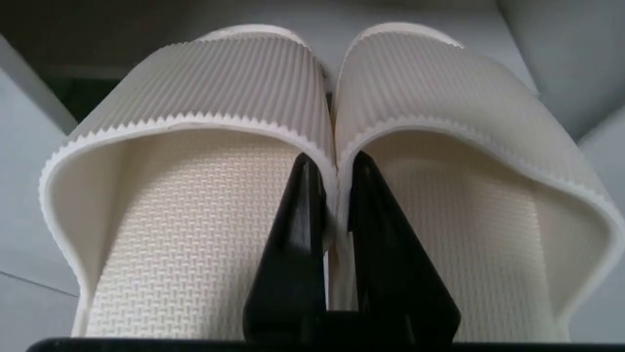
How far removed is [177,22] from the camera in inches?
9.90
